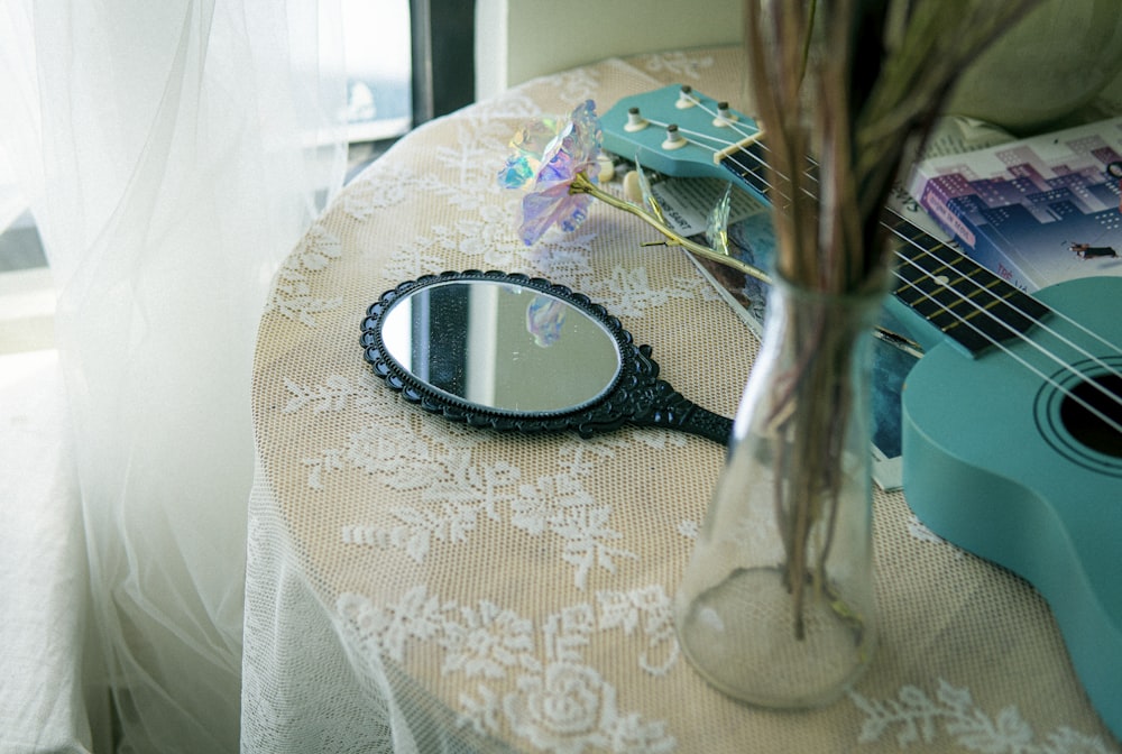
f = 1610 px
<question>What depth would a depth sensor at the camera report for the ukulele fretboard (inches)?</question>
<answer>35.7 in.</answer>
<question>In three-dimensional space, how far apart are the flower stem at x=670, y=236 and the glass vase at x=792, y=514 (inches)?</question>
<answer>11.4 in.</answer>
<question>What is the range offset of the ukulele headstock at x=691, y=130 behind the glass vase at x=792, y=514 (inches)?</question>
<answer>13.6 in.</answer>
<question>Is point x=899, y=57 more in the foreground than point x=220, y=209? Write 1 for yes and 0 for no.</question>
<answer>1</answer>
